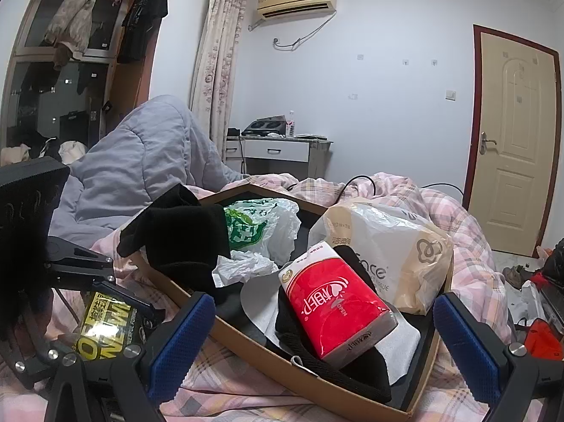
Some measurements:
Prompt: If the robot grabbed at the view's centre and missed the beige plastic bag located at (405, 254), on which side of the beige plastic bag located at (405, 254) did that attempt land, right or left?
a: left b: right
Response: a

Prompt: If you were moving the beige plastic bag located at (405, 254) instead, would you move it left or right, as the camera sees it, to put it dead centre?
a: right b: left
Response: b

